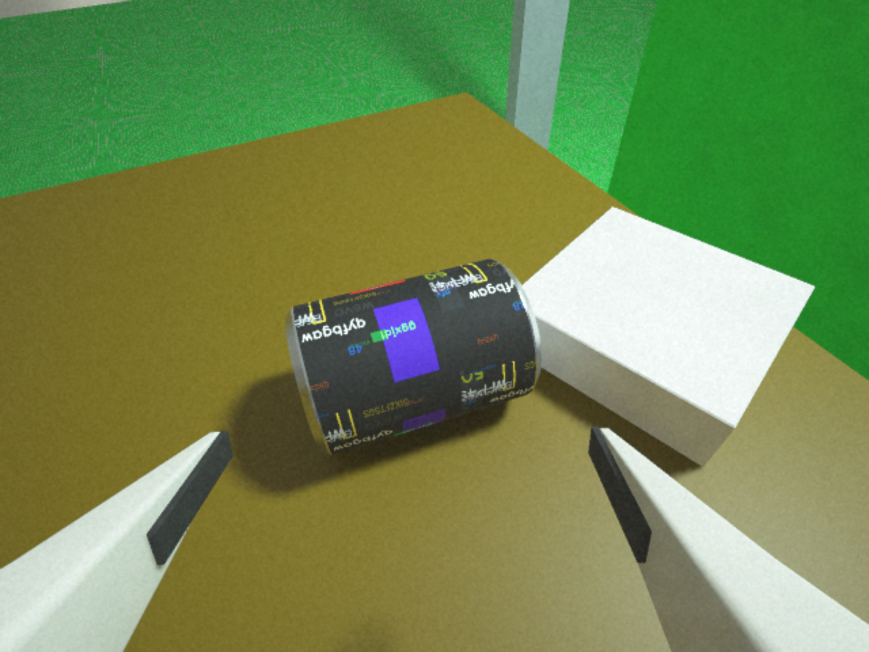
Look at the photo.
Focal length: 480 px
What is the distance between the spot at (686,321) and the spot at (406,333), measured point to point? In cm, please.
15

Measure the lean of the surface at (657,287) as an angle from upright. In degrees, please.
90

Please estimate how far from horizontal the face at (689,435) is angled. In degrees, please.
90

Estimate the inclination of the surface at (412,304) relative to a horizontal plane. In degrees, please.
5

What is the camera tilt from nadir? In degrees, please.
43

